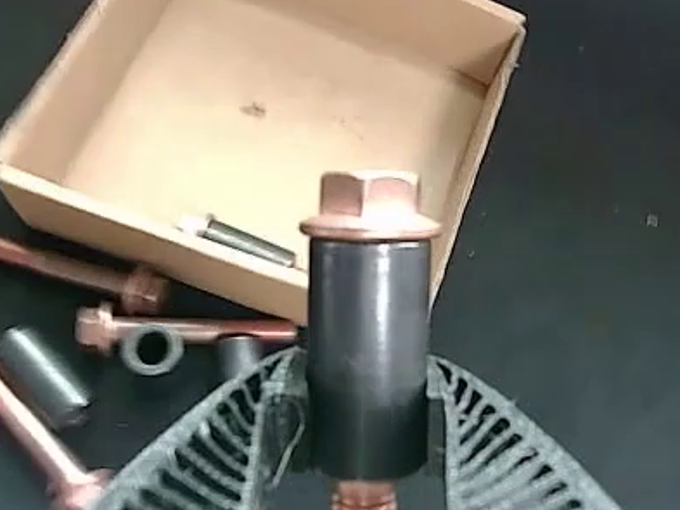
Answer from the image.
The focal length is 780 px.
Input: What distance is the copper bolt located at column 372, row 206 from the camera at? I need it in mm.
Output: 118
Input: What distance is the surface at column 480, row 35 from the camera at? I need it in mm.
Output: 339
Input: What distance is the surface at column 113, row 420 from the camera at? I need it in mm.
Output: 281
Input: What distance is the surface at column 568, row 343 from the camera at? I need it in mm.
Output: 314
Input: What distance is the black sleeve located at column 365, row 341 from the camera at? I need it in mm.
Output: 118
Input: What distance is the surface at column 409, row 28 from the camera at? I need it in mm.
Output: 352
